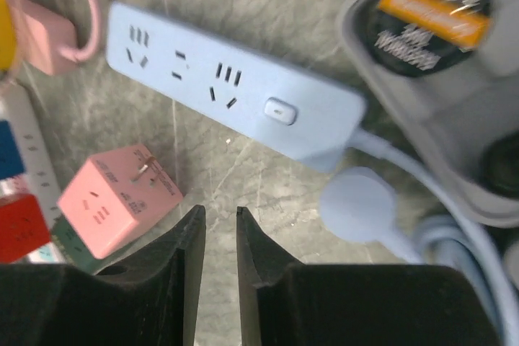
If the pink plug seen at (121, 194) and the red cube adapter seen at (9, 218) were slid sideways until both sat on one line of sight from the camera, which would block the view of the other, the pink plug or the red cube adapter? -> The pink plug
If this photo were mirrored by mistake, on which side of the pink plug would the red cube adapter appear, left or right? -> Right
For the red cube adapter and the pink plug to be equally far from the camera by moving only the red cube adapter, should the red cube adapter go away from the camera or toward the camera? -> Toward the camera
Copying the photo's arrangement of the pink plug and the red cube adapter onto a shelf, which side would the pink plug occupy, right or left? -> Right
